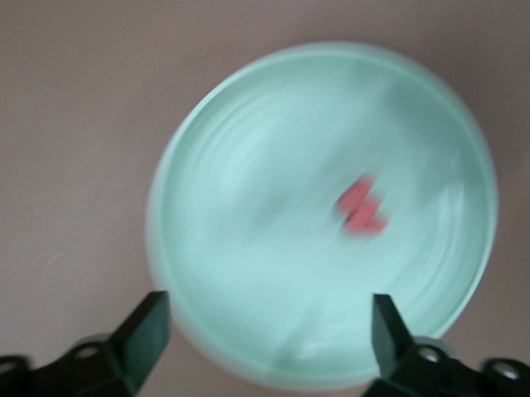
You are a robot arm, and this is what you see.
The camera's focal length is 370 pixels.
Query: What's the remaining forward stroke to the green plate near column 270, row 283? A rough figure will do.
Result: Around 7 centimetres forward.
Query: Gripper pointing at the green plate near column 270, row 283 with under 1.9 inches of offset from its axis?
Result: Yes
